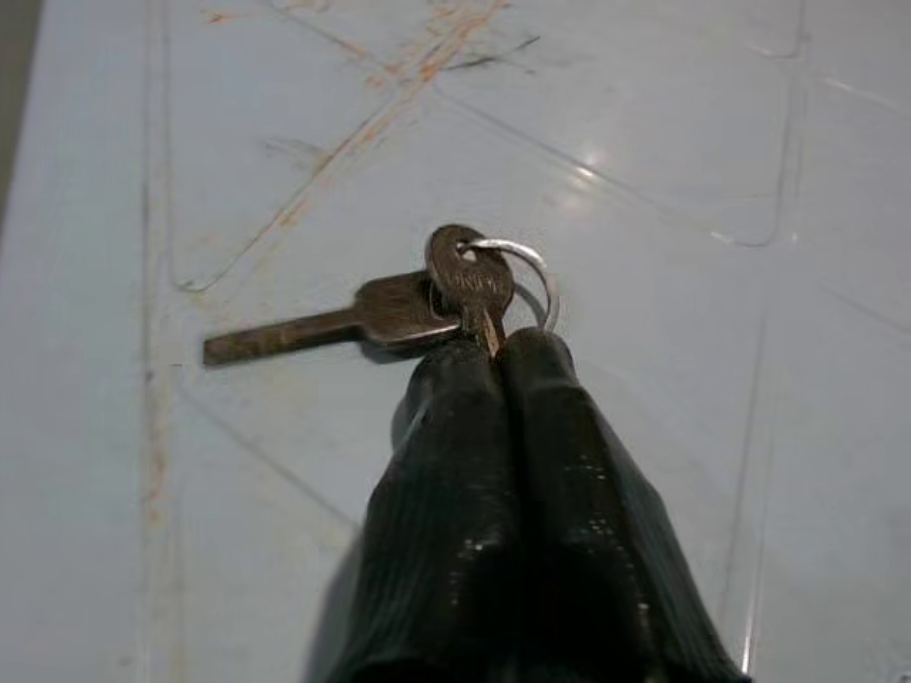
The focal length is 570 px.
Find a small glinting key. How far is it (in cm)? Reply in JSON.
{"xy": [393, 313], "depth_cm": 11.3}
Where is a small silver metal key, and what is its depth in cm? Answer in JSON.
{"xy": [473, 281], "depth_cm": 12.3}
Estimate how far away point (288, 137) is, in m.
0.144
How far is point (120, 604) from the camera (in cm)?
8.1
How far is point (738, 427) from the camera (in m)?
0.112
